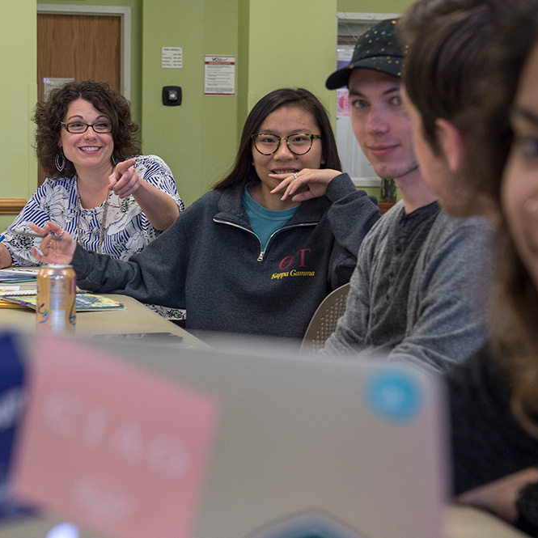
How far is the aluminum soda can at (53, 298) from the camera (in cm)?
145.0
